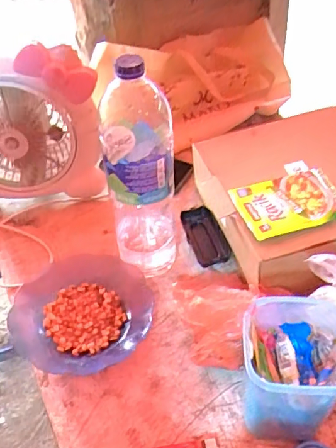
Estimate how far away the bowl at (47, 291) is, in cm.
60.6
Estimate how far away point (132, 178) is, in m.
0.541
